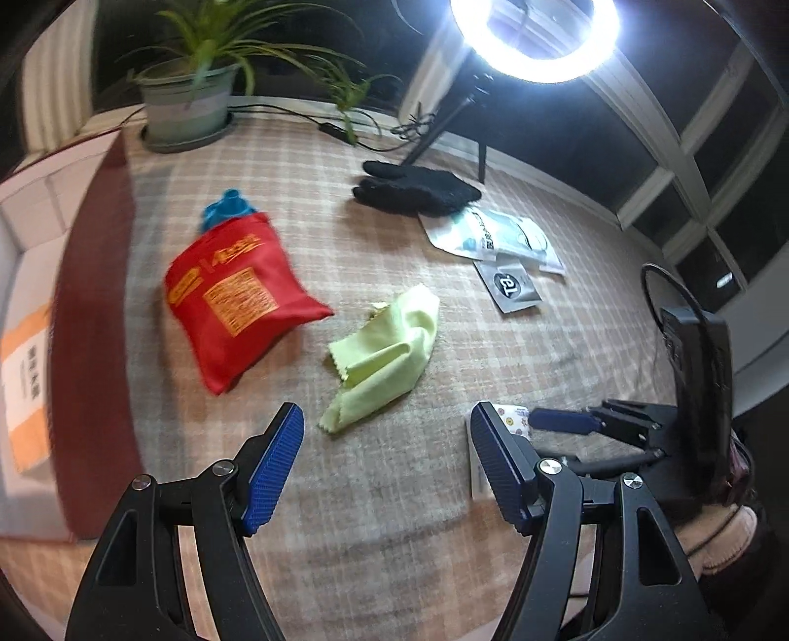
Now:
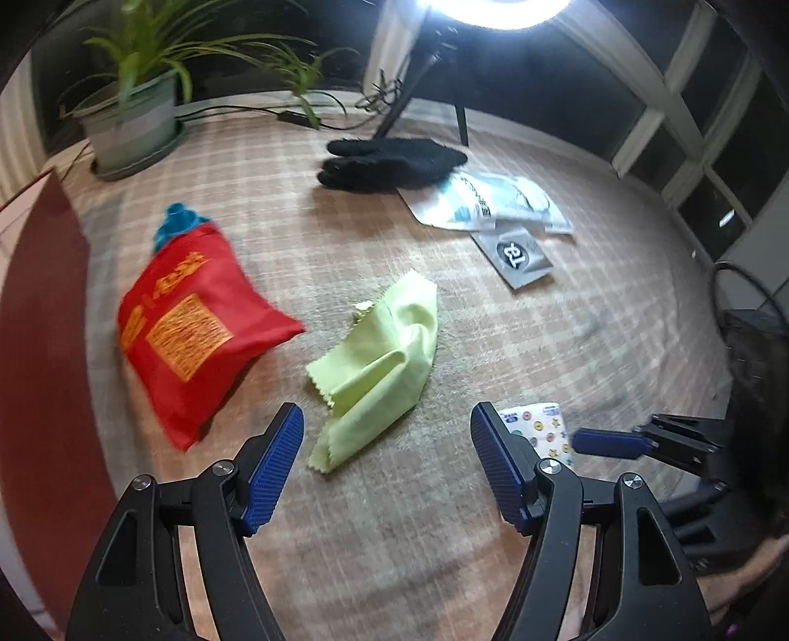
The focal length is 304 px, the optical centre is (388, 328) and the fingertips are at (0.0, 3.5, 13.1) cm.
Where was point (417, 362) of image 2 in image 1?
[418, 354]
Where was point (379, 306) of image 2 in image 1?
[392, 308]
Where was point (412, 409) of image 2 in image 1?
[408, 393]
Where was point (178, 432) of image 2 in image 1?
[214, 379]
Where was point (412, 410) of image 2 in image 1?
[408, 394]
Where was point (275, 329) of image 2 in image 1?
[311, 308]
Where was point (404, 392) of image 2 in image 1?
[405, 376]
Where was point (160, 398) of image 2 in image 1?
[204, 348]
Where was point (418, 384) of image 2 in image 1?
[416, 373]
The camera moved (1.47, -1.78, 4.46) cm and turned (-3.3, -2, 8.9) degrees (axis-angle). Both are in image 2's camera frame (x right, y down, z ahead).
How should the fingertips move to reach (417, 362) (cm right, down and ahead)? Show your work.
Match in image 1: (418, 354)
Lens distortion: small
With the camera's turn undone = (418, 354) rotated by (3.3, 2, -8.9) degrees = (431, 331)
Disparity in y = 331 - 362 = -31 px
Pixels from centre = 331 - 328 = 3 px
Depth = (focal length · move down - pixels from centre · move ahead) / disparity = (304 · (-1.78) - 3 · 4.46) / (-31) = (-541.12 - 13.38) / (-31) = -554.5 / (-31) = 17.9 cm
Right of the camera = (x - centre x) · depth / focal length = (417 - 388) · 17.9 / 304 = 1.7 cm
Down from the camera = (y - centre y) · depth / focal length = (362 - 328) · 17.9 / 304 = 2.0 cm
From the fingertips = (right, down, depth) - fingertips = (1.7, 2.0, 17.9) - (0.0, 3.5, 13.1) = (1.7, -1.5, 4.8) cm
Is that point where the fingertips would close? no
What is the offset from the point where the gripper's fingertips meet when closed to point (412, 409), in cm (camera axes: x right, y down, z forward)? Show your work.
Match in image 1: (408, 393)
Lens distortion: small
With the camera's turn undone = (408, 393) rotated by (3.3, 2, -8.9) degrees = (427, 370)
Disparity in y = 370 - 409 = -39 px
Pixels from centre = 370 - 328 = 42 px
Depth = (focal length · move down - pixels from centre · move ahead) / disparity = (304 · (-1.78) - 42 · 4.46) / (-39) = (-541.12 - 187.32) / (-39) = -728.44 / (-39) = 18.7 cm
Right of the camera ≈ 1.6 cm
Down from the camera ≈ 5.2 cm
From the fingertips = (right, down, depth) - fingertips = (1.6, 5.2, 18.7) - (0.0, 3.5, 13.1) = (1.6, 1.7, 5.6) cm
Is that point where the fingertips would close? no
